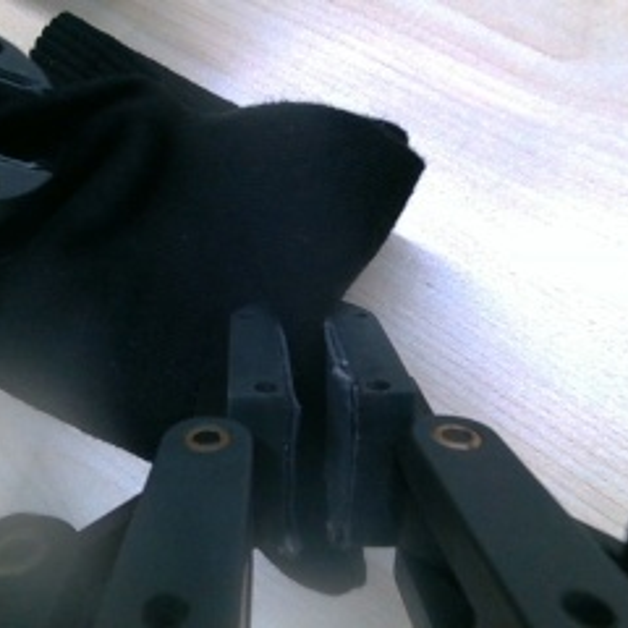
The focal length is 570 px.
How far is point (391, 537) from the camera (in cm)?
7.6
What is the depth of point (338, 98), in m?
0.148
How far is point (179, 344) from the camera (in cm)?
10.2
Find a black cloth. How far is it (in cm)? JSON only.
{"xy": [218, 208], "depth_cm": 10.3}
